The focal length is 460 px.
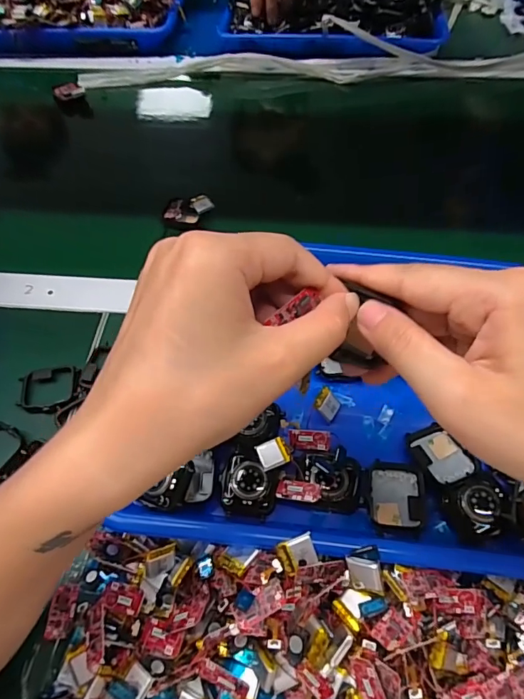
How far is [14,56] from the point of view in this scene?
690 millimetres

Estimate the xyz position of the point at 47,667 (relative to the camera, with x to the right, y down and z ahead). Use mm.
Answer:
(-123, 182, 261)

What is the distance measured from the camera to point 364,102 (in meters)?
1.121

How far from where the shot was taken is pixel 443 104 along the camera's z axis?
1.140 meters

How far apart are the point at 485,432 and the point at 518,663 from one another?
17.7 cm

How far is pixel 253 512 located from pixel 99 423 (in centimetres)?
16.6

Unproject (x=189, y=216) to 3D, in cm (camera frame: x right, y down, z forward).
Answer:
(-7.5, -13.9, 47.4)

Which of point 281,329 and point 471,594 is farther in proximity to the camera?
point 471,594

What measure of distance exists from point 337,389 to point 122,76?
561mm

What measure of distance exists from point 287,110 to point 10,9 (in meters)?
0.435

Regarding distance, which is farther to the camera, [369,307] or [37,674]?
[37,674]

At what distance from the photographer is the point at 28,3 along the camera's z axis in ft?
2.224

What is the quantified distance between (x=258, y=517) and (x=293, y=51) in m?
0.649

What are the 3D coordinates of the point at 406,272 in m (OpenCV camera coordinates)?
(0.059, -0.031, 0.187)

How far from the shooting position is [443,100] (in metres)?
1.135

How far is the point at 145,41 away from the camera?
0.676 metres

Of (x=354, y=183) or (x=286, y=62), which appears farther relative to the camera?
(x=354, y=183)

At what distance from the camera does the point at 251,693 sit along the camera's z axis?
0.257m

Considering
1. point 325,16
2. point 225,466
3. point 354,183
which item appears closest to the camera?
point 225,466

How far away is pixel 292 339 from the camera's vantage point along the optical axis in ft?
0.551

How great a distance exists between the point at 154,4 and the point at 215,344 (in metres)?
0.748

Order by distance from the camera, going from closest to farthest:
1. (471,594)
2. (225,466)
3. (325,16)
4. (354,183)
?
1. (471,594)
2. (225,466)
3. (325,16)
4. (354,183)

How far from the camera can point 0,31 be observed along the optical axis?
66.4 cm
